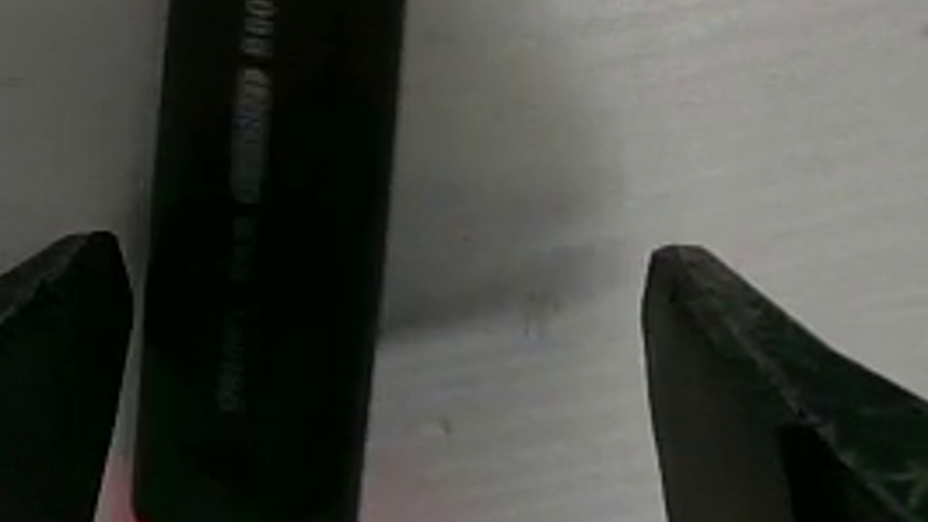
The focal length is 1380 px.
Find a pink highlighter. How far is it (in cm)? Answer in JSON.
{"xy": [281, 85], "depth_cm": 13.5}
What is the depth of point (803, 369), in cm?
10.4
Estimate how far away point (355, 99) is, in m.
0.14
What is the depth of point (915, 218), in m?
0.17
